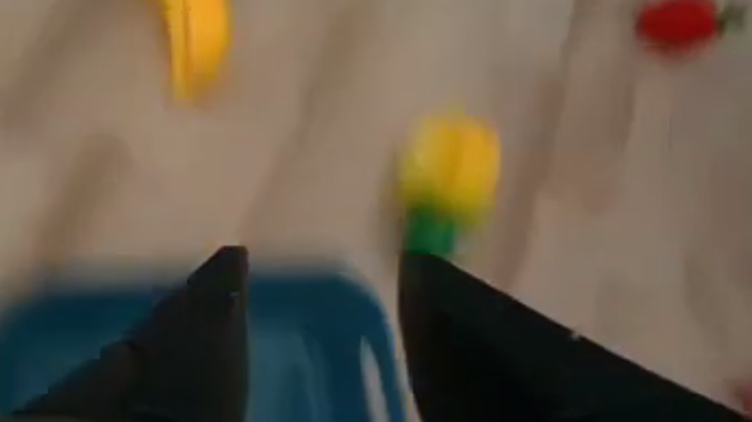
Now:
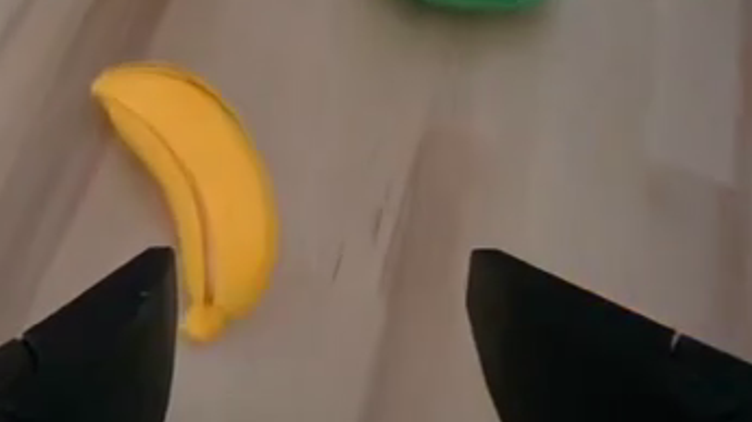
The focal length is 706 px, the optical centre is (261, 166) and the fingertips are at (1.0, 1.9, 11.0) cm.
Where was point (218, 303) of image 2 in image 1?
[192, 62]
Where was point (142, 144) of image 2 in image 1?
out of view
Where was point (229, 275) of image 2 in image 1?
[200, 45]
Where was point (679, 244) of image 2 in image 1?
[510, 92]
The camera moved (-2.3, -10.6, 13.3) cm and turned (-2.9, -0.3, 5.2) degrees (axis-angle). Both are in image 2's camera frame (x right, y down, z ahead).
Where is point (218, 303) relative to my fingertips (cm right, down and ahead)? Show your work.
Match in image 1: (192, 62)
Lens distortion: small
Corrected for the turn = (192, 62) rotated by (2.9, 0.3, -5.2) degrees = (184, 32)
Disparity in y = 32 - 303 = -271 px
Pixels from centre = 32 - 166 = -134 px
Depth = (focal length × move down - pixels from centre × move ahead) / disparity = (706 × (-10.6) - (-134) × 13.3) / (-271) = (-7483.6 - (-1782.2)) / (-271) = -5701.4 / (-271) = 21.0 cm
Right of the camera = (x - centre x) × depth / focal length = (218 - 261) × 21.0 / 706 = -1.3 cm
Down from the camera = (y - centre y) × depth / focal length = (303 - 166) × 21.0 / 706 = 4.1 cm
Offset = (right, down, depth) - fingertips = (-1.3, 4.1, 21.0) - (1.0, 1.9, 11.0) = (-2.3, 2.2, 10.0) cm
Between the fingers? no
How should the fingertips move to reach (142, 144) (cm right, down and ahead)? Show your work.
Match in image 1: out of view, so can't triangulate
Depth ≈ 22.9 cm
Right of the camera = (x - centre x) × depth / focal length = (142 - 261) × 22.9 / 706 = -3.9 cm
Down from the camera = (y - centre y) × depth / focal length = (144 - 166) × 22.9 / 706 = -0.7 cm
Offset = (right, down, depth) - fingertips = (-3.9, -0.7, 22.9) - (1.0, 1.9, 11.0) = (-4.9, -2.6, 11.9) cm
Between the fingers? no
